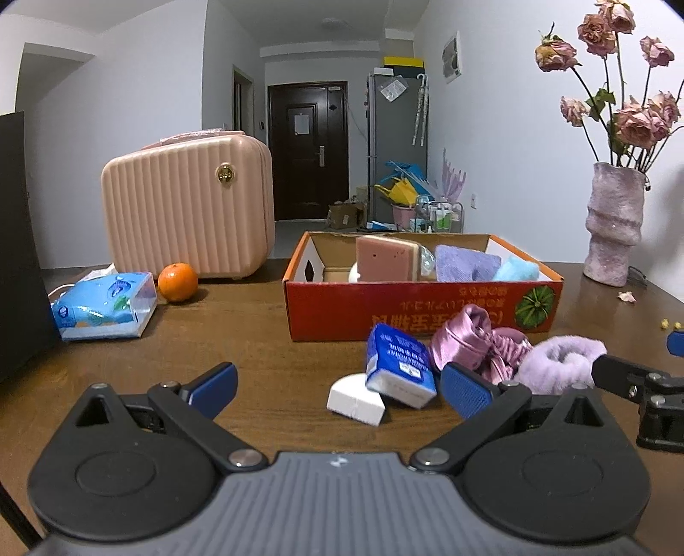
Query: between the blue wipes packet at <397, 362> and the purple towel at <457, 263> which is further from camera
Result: the purple towel
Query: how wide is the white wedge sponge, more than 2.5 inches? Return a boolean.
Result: false
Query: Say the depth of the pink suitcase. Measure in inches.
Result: 17.5 inches
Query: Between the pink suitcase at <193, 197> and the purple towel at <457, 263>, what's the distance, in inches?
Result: 15.5 inches
